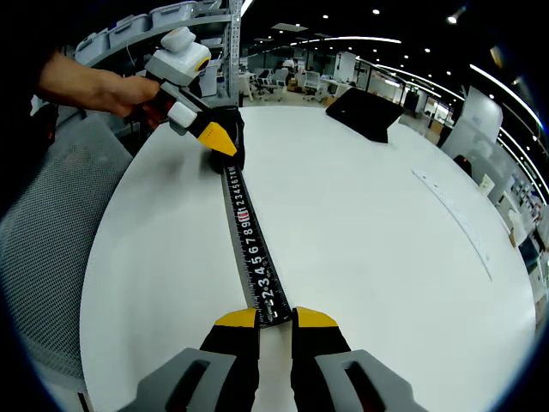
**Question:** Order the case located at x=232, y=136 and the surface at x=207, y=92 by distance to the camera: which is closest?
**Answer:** The case located at x=232, y=136.

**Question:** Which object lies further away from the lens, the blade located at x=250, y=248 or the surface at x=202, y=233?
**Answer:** The surface at x=202, y=233.

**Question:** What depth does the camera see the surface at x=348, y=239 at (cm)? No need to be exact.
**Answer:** 18 centimetres.

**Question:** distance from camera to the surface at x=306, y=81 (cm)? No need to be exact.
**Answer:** 362 centimetres.

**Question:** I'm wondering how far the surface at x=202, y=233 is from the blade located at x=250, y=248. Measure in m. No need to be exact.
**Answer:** 0.06 metres.

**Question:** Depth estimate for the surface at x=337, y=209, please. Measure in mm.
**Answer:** 208 millimetres.

